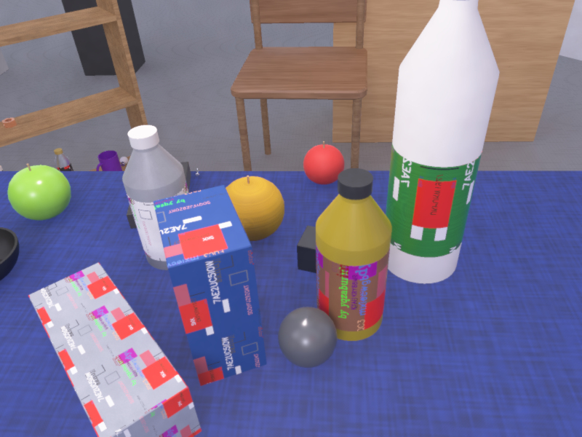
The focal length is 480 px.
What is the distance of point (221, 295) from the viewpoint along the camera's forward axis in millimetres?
399

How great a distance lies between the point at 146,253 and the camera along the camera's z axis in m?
0.586

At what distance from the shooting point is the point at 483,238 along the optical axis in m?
0.606

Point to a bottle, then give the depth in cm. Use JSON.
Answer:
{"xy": [150, 185], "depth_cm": 51.5}

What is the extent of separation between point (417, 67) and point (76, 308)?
1.250ft

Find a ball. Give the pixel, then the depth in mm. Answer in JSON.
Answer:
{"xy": [307, 337], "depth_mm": 435}

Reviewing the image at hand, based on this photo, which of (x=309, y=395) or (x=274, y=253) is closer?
(x=309, y=395)

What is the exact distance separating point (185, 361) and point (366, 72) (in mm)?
1340

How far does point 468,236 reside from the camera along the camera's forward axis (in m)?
0.611

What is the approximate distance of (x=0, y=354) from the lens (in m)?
0.499

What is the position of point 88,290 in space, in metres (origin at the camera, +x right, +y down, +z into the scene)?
(-0.198, 0.070, 0.471)

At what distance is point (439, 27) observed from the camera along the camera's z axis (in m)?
0.406

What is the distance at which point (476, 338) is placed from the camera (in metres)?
0.487

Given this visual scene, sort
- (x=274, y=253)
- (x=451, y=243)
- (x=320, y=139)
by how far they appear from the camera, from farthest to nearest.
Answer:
(x=320, y=139) > (x=274, y=253) > (x=451, y=243)

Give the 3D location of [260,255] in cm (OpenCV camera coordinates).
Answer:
(-3.8, 4.6, 60.1)

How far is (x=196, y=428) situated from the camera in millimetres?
415

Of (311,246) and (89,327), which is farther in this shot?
(311,246)

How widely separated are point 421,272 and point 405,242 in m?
0.043

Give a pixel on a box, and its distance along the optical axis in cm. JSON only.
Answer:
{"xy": [113, 360], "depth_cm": 40.5}

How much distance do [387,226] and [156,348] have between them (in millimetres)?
228
